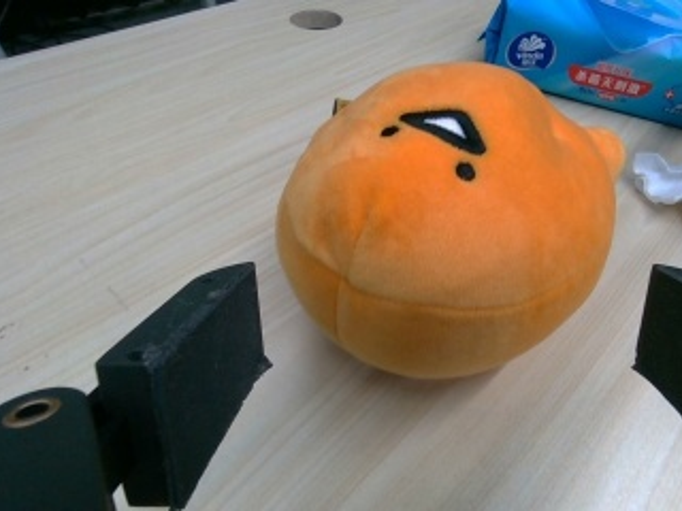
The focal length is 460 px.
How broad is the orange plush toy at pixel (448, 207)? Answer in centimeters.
10.1 centimeters

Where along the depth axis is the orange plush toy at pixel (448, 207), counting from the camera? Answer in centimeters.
12.5 centimeters

